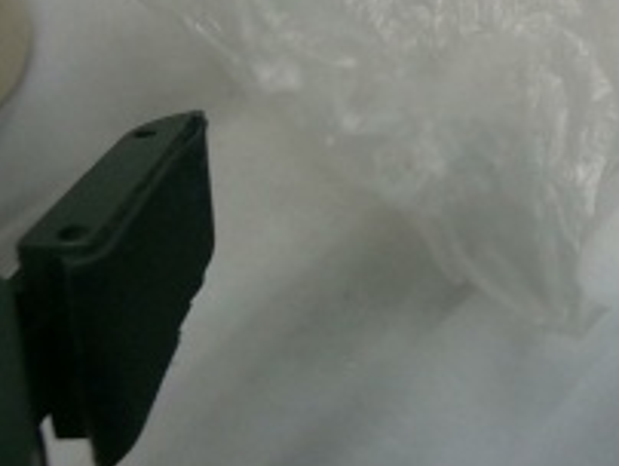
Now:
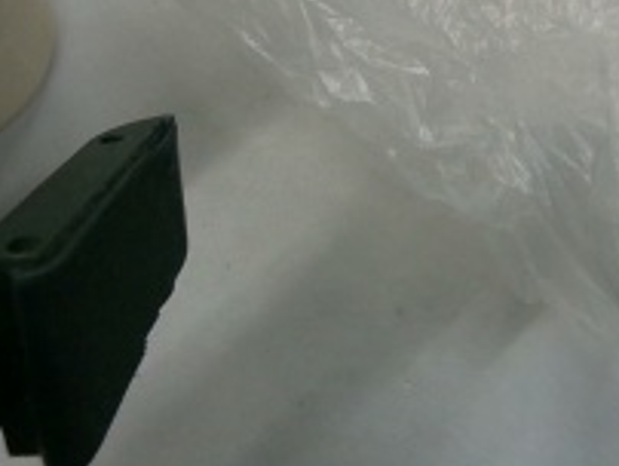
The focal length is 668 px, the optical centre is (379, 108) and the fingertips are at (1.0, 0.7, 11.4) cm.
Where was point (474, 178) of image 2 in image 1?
[402, 167]
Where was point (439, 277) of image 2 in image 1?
[381, 263]
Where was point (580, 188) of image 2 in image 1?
[496, 178]
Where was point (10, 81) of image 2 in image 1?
out of view
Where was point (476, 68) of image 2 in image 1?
[403, 64]
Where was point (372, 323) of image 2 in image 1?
[320, 306]
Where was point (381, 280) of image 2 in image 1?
[328, 266]
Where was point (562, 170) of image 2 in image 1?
[479, 161]
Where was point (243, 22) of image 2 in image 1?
[196, 15]
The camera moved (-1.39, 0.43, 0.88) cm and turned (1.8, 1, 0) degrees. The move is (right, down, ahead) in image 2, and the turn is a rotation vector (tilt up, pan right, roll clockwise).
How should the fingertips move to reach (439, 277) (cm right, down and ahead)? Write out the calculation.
Match in image 1: (381, 263)
Lens distortion: small
Without the rotation = (381, 263) rotated by (-1.8, -1, 0) degrees = (369, 285)
Shift in x = 369 − 439 = -70 px
Pixels from centre = 369 − 379 = -10 px
Depth = (focal length × move right − pixels from centre × move ahead) / shift = (668 × (-1.39) − (-10) × 0.88) / (-70) = (-928.52 − (-8.8)) / (-70) = -919.72 / (-70) = 13.1 cm
Right of the camera = (x − centre x) × depth / focal length = (439 − 379) × 13.1 / 668 = 1.2 cm
Down from the camera = (y − centre y) × depth / focal length = (277 − 108) × 13.1 / 668 = 3.3 cm
From the fingertips = (right, down, depth) − fingertips = (1.2, 3.3, 13.1) − (1.0, 0.7, 11.4) = (0.2, 2.6, 1.7) cm
Between the fingers? no
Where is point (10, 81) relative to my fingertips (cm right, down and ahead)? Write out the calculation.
Match in image 1: out of view, so can't triangulate
Depth ≈ 13.6 cm
Right of the camera = (x − centre x) × depth / focal length = (10 − 379) × 13.6 / 668 = -7.5 cm
Down from the camera = (y − centre y) × depth / focal length = (81 − 108) × 13.6 / 668 = -0.5 cm
From the fingertips = (right, down, depth) − fingertips = (-7.5, -0.5, 13.6) − (1.0, 0.7, 11.4) = (-8.5, -1.2, 2.2) cm
Between the fingers? no
